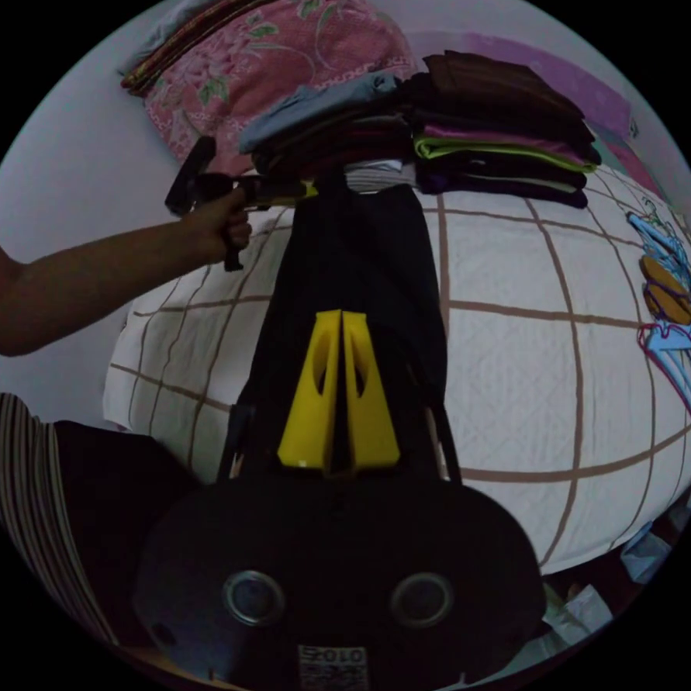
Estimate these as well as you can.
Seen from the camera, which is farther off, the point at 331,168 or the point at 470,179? the point at 331,168
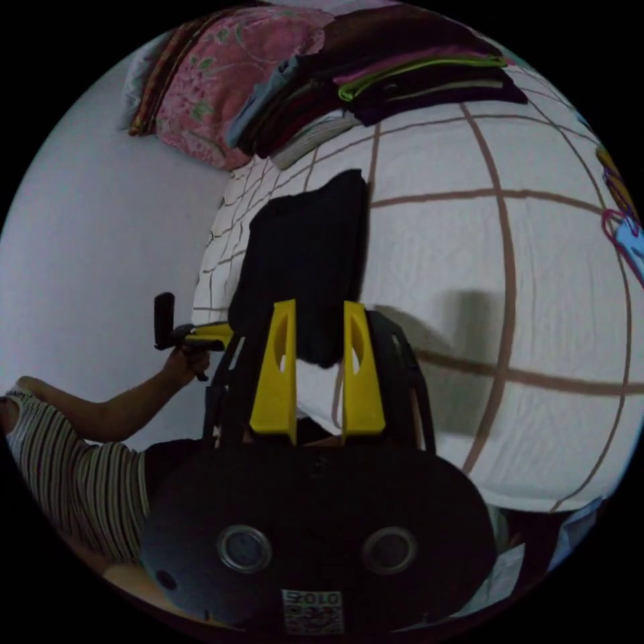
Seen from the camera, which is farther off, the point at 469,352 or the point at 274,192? the point at 274,192
